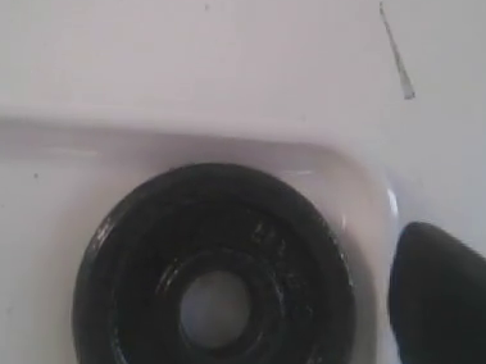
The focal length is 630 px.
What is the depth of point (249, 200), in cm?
21.4
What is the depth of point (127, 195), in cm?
21.4
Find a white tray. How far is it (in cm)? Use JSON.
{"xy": [66, 123], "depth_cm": 22.2}
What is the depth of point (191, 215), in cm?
21.1
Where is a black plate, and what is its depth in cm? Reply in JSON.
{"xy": [130, 330], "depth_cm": 20.2}
